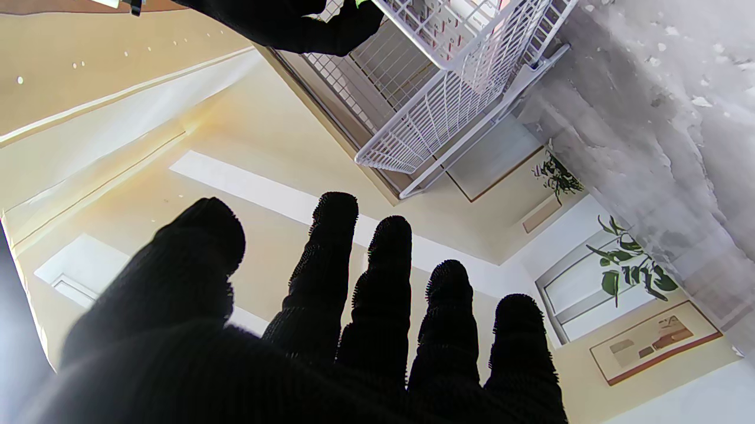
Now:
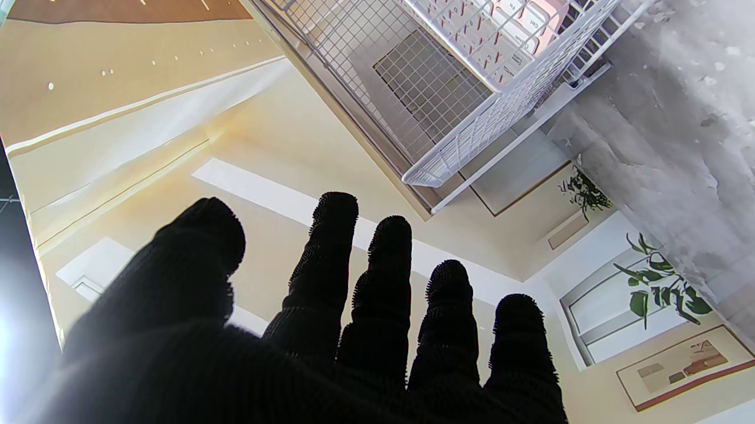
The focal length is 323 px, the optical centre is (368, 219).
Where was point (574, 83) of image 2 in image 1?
[535, 65]
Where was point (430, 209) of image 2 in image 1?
[399, 194]
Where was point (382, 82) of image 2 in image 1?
[361, 74]
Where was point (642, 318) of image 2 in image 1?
[613, 296]
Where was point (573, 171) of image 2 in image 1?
[545, 156]
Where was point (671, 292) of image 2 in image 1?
[640, 271]
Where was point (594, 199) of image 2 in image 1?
[566, 183]
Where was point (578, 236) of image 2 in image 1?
[552, 219]
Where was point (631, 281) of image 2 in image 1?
[603, 262]
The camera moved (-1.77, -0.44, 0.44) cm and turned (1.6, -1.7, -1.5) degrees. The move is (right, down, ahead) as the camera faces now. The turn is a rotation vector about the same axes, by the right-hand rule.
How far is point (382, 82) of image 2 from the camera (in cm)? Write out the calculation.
Same point in image 1: (361, 74)
Lens distortion: small
With the camera's turn undone = (361, 74) rotated by (-1.6, 1.7, 1.5) degrees = (374, 85)
Shift in x = 374 − 382 = -8 px, too small to triangulate
Depth by eye ≈ 57.4 cm
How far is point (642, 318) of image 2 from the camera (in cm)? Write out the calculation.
Same point in image 1: (613, 296)
Lens distortion: small
With the camera's turn undone = (613, 296) rotated by (-1.6, 1.7, 1.5) degrees = (628, 314)
Shift in x = 628 − 642 = -14 px
Pixels from centre = 628 − 368 = 260 px
Depth = (focal length × move right − pixels from centre × move ahead) ÷ shift = (323 × (-1.77) − 260 × 0.44) ÷ (-14) = (-571.71 − 114.4) ÷ (-14) = -686.11 ÷ (-14) = 49.0 cm
